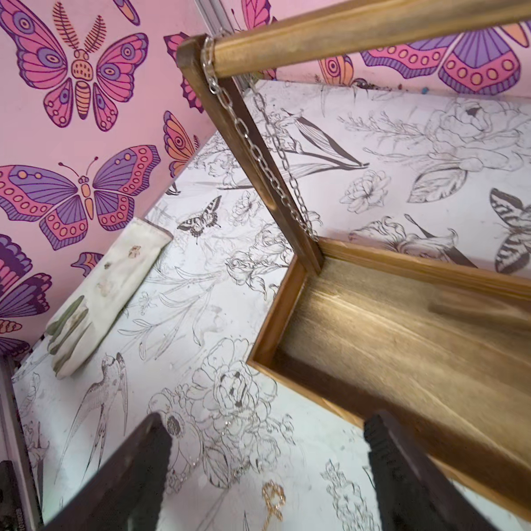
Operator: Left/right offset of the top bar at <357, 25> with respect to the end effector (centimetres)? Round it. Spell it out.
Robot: Right by three centimetres.
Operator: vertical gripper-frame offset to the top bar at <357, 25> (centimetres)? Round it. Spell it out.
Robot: Up by eleven centimetres.
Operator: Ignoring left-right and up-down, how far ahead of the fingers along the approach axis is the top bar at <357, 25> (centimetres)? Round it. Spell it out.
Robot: Eight centimetres.
